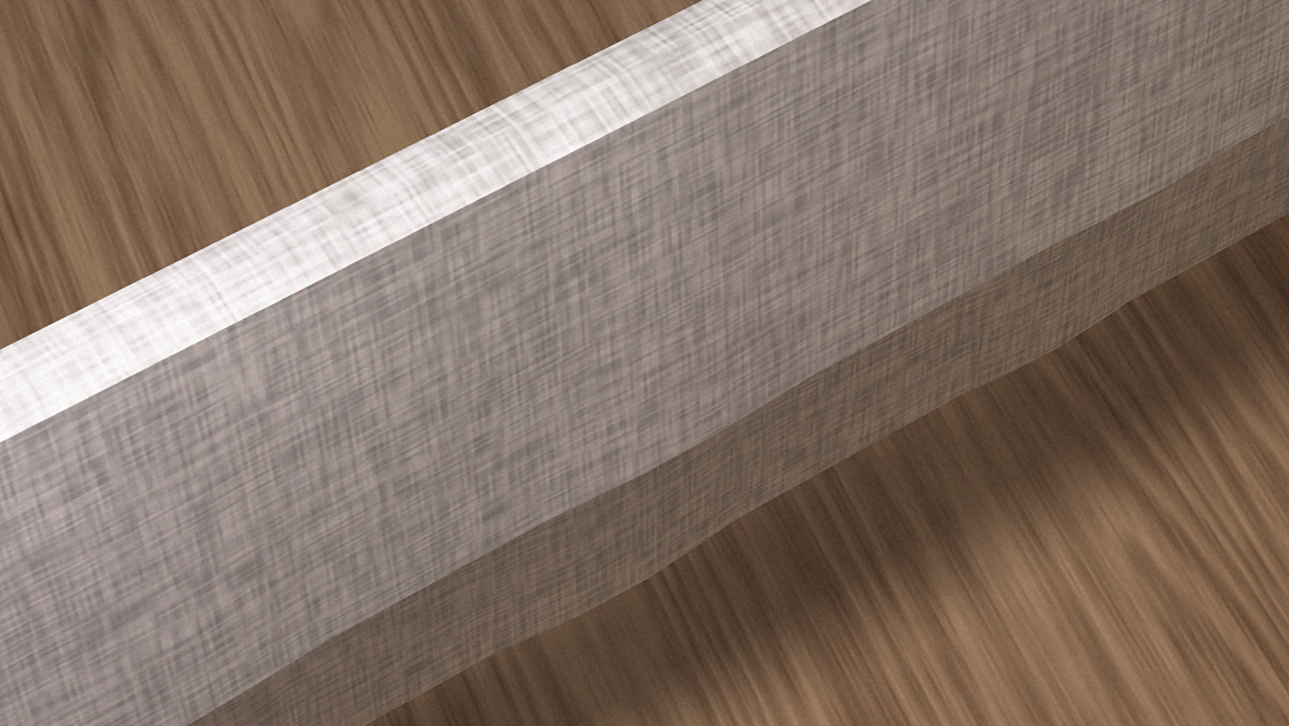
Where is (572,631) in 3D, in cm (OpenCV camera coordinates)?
(-1.8, 6.7, 82.2)

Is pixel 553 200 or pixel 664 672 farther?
pixel 664 672

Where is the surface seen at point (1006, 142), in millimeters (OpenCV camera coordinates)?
(72, -44, 660)

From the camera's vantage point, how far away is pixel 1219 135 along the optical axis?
705 millimetres

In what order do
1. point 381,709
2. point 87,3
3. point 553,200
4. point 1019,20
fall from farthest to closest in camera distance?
point 87,3 → point 381,709 → point 1019,20 → point 553,200

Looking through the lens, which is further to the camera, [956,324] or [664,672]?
[664,672]

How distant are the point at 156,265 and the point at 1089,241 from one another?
27.4 centimetres

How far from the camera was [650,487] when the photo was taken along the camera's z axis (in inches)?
28.17

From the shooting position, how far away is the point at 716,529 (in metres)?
0.75

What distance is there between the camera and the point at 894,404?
0.76 meters

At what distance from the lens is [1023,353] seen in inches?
30.47

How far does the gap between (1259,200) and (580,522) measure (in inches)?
7.69

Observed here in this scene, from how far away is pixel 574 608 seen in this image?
28.88 inches

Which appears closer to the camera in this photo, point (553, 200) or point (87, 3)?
point (553, 200)

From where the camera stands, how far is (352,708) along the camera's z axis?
28.02 inches

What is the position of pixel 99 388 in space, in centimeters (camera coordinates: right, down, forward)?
(-9.1, 0.4, 55.1)

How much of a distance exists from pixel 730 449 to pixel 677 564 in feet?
0.37

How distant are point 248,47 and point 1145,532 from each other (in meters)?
0.30

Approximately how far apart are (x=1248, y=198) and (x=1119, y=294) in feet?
0.13

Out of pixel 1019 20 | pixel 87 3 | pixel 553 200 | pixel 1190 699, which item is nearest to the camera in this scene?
pixel 553 200

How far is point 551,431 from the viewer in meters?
0.63

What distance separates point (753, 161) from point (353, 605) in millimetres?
115

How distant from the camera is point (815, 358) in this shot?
2.203 feet
